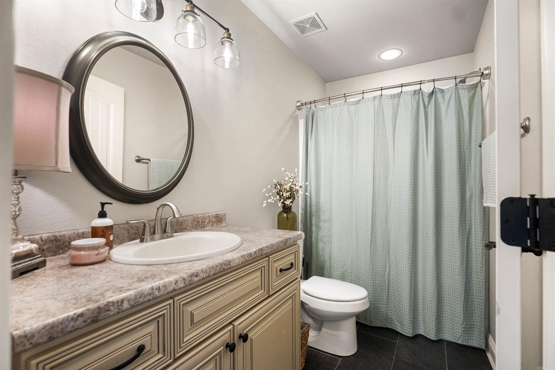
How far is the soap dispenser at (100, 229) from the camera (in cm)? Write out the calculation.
Edge pixels: (109, 202), (109, 250)
Physical size ~ 19.8 cm
Size in the image = 250 - 202 = 48 px
Focal length ~ 250 px
Distance from the camera = focal length * physical size / size in the image = 250 * 19.8 / 48 = 103.1 cm
